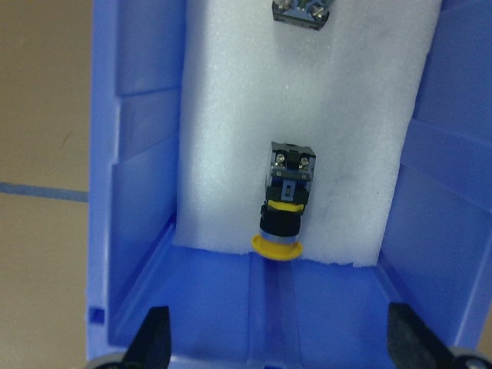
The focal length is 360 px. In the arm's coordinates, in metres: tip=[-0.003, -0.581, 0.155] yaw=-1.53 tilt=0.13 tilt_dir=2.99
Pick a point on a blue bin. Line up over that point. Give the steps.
Blue bin: pixel (247, 310)
Spot straight below the gripper: (269, 237)
Offset right in the image ≈ -0.016 m
Offset up in the image ≈ -0.037 m
Image right, in the arm's axes = (cos(yaw), sin(yaw)) = (cos(-1.53), sin(-1.53)) = (0.041, -0.999)
Image up, in the arm's axes = (-sin(yaw), cos(yaw)) = (0.999, 0.041)
Move = offset right × image right + offset up × image up = -0.016 × (0.041, -0.999) + (-0.037) × (0.999, 0.041) = (-0.038, 0.014) m
New position = tip + move = (-0.003, -0.581) + (-0.038, 0.014) = (-0.041, -0.567) m
Distance to move = √((-0.038)² + 0.014²) = 0.040 m
Lined up to begin with (within 0.02 m)? 0.040 ≥ 0.02, so no
